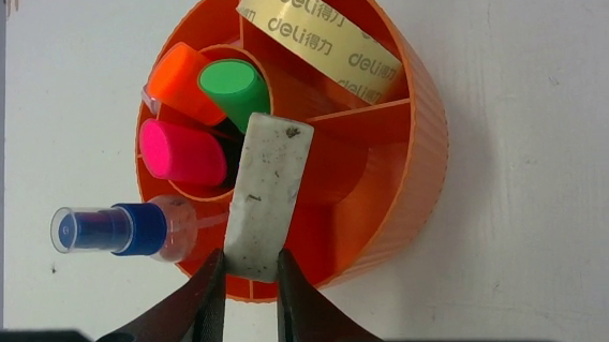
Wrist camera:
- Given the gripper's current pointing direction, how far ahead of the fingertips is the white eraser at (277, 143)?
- 20 millimeters
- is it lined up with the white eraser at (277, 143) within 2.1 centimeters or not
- no
